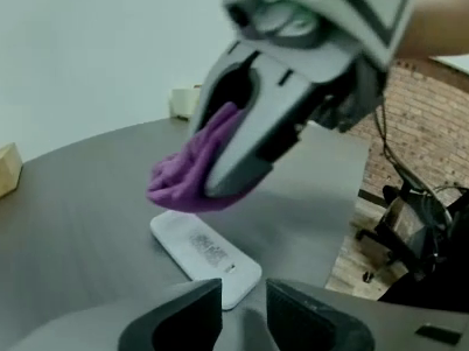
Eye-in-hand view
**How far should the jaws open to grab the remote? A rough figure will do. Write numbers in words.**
Fifty-one millimetres

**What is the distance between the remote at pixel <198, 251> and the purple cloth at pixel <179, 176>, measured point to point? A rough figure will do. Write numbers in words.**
Eighty-one millimetres

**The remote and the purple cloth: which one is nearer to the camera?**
The purple cloth

